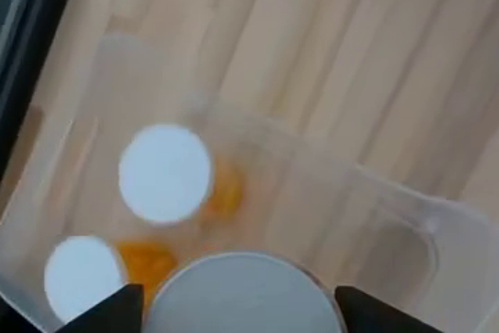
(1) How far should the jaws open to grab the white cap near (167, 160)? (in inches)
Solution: 1.6
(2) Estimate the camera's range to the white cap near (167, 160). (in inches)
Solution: 7.6
